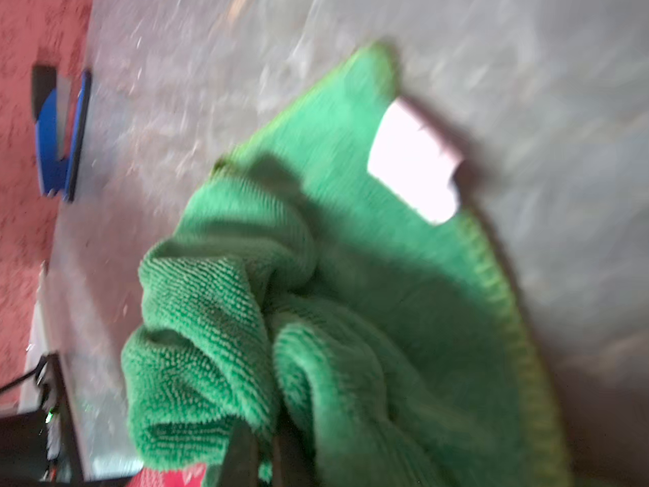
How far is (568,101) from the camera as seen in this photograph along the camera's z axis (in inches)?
3.26

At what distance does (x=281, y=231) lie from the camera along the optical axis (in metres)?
0.11

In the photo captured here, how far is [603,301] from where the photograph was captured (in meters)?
0.08

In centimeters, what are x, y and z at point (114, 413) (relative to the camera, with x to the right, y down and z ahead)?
(-16.4, 12.4, 24.8)

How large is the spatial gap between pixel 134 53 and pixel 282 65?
21.3cm

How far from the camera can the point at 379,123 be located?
104 millimetres

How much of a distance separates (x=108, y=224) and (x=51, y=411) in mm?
215

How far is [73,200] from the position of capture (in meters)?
0.40

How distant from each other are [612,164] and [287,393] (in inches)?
3.17

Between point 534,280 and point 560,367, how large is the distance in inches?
0.67

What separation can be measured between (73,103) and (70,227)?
0.15 m

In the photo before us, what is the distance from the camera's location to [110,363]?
0.26 m

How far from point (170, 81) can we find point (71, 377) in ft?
1.07

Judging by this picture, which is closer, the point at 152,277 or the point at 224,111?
the point at 152,277

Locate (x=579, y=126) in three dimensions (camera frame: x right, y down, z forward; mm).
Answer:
(52, -23, 81)

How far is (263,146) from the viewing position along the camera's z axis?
0.456 feet

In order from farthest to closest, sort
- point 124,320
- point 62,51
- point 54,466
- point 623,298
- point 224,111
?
point 62,51 > point 54,466 > point 124,320 > point 224,111 > point 623,298

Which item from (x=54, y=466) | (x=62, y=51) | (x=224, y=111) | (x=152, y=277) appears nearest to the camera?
(x=152, y=277)

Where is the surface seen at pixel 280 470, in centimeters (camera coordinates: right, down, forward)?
(-1.0, 4.4, 7.3)

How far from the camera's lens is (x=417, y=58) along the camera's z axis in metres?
0.10

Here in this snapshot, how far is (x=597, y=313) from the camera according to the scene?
0.257 ft

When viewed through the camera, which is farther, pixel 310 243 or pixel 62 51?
pixel 62 51

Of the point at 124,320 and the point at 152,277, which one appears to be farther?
the point at 124,320
